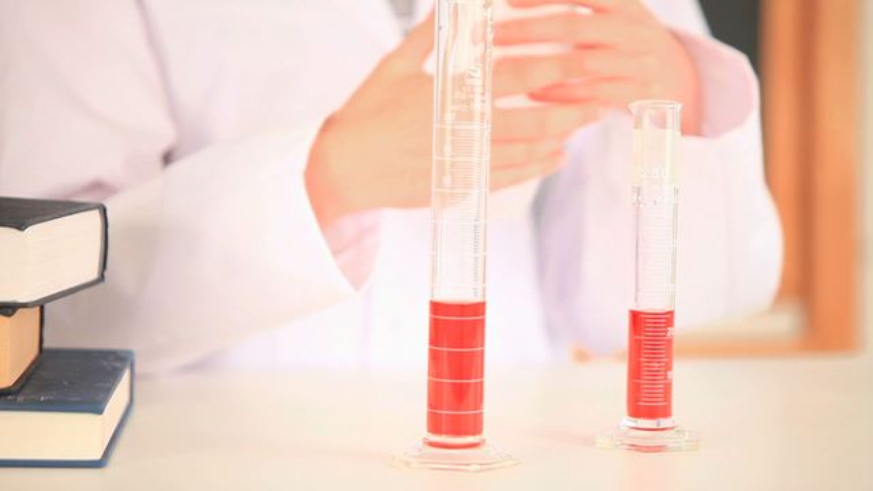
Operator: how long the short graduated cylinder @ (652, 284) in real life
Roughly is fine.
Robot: The longest visible dimension of the short graduated cylinder @ (652, 284) is 20 cm.
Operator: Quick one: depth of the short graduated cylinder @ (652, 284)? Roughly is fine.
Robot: The estimated depth of the short graduated cylinder @ (652, 284) from the camera is 111 cm.
